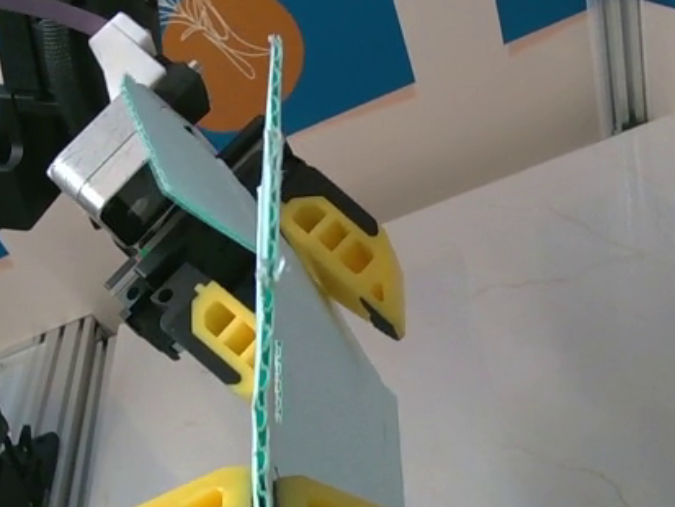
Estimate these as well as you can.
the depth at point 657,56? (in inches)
Roughly 29.9 in from the viewpoint.

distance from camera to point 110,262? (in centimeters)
That's 80.4 cm.

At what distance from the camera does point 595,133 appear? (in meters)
Approximately 0.858 m.

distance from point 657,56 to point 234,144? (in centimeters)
I'd say 65.7 cm.

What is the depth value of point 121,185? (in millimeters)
I'd estimate 196 mm.

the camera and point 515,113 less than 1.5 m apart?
Yes

